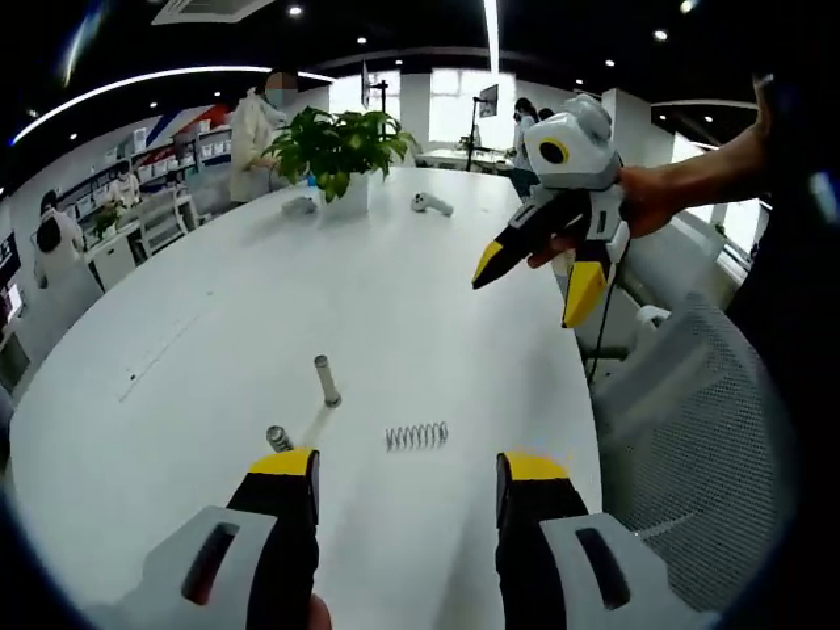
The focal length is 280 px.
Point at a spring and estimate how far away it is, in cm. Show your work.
Pixel: (418, 436)
Opposite edges: (386, 440), (448, 434)
Span in pixels = sqrt((448 - 386)^2 + (440 - 434)^2) = 62 px
Physical span ≈ 5.4 cm
Distance = focal length * physical span / span in pixels = 280 * 5.4 / 62 = 24.4 cm
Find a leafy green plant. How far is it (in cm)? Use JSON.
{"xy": [322, 145], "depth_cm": 55.0}
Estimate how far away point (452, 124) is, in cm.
416.5
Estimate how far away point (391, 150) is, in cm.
63.2
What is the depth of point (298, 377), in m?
0.279
